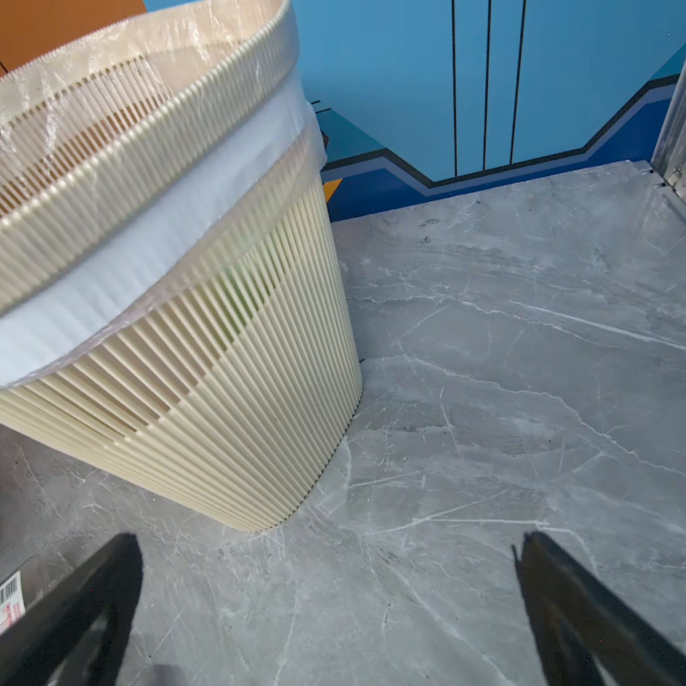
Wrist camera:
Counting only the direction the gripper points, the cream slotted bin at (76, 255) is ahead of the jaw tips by 59 millimeters.
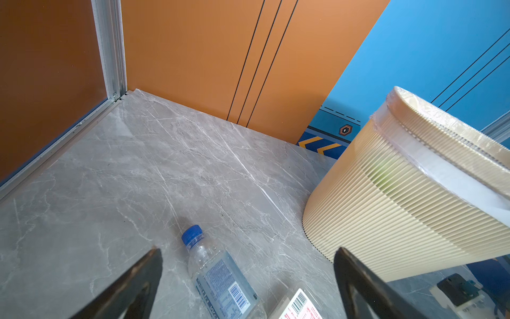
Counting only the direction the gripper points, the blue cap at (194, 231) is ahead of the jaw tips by 146 millimeters.
